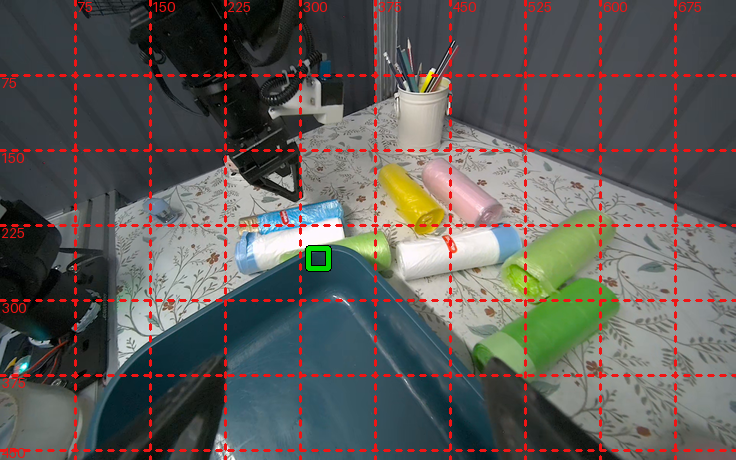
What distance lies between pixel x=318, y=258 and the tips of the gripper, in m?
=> 0.192
